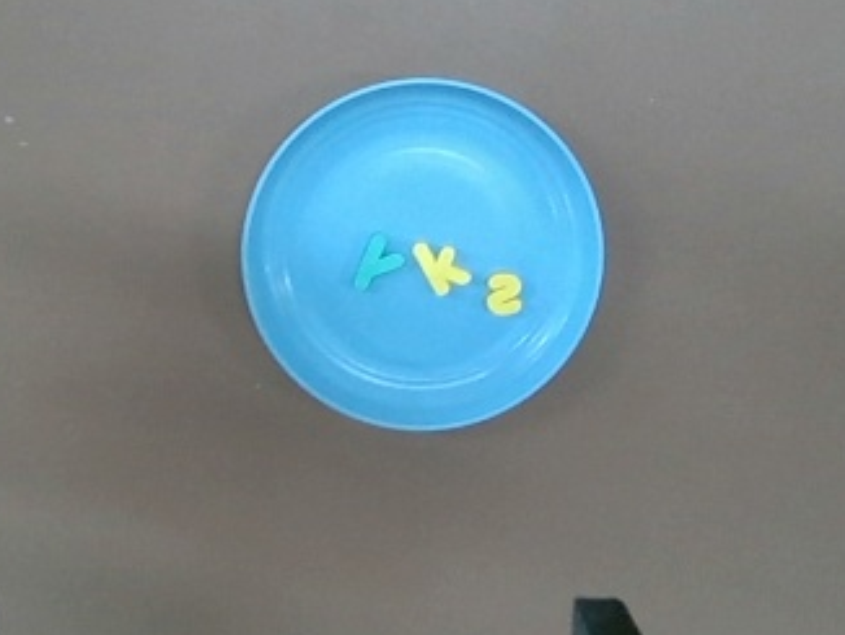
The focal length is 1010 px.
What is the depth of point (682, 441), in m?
0.595
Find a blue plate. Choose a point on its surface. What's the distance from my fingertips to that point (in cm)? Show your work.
Where the fingertips would meet: pixel (284, 624), depth ≈ 16.4 cm
Blue plate: pixel (423, 234), depth ≈ 57.1 cm
Forward = object depth - fingertip depth = 57.1 - 16.4 = 40.7 cm
Right of the fingertips ≈ 5.3 cm
Down from the fingertips ≈ -6.8 cm
Total distance = √(forward² + right² + down²) = √(40.7² + 5.3² + (-6.8)²) = 41.6 cm
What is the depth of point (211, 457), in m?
0.603
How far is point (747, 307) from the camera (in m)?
0.579
